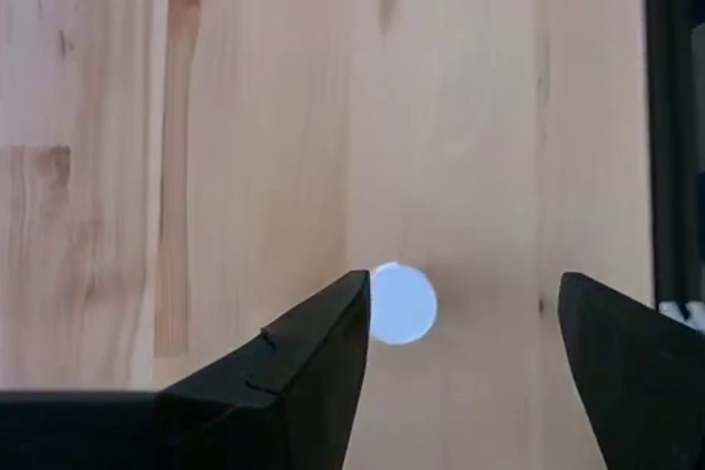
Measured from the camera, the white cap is 16.3 centimetres away.
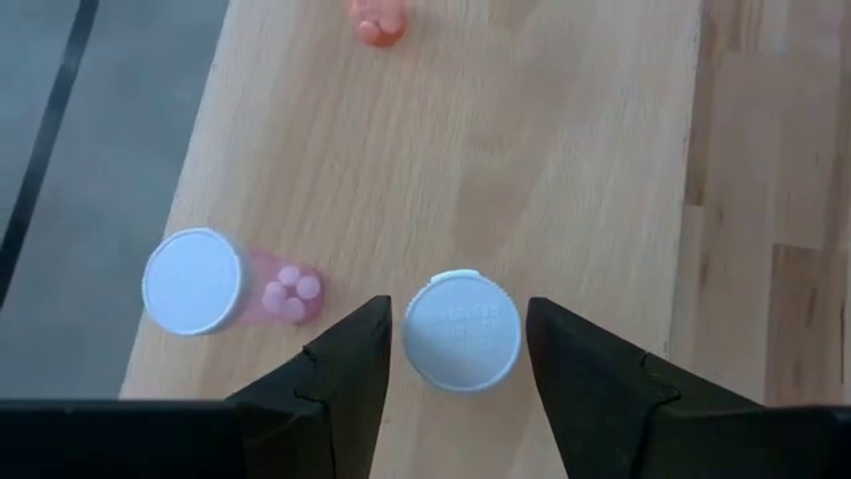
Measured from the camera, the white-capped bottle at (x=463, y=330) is 9.2 centimetres away.
